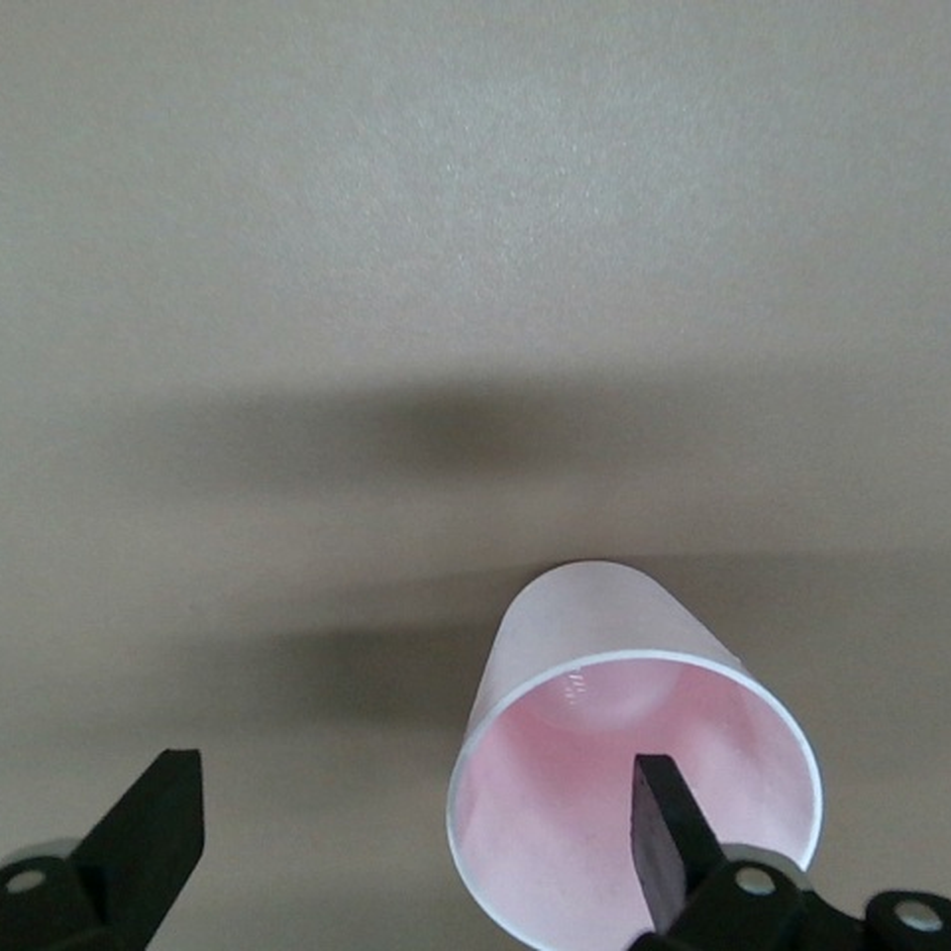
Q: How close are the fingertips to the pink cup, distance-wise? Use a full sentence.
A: Measured at the fingertips, my distance to the pink cup is 98 mm.
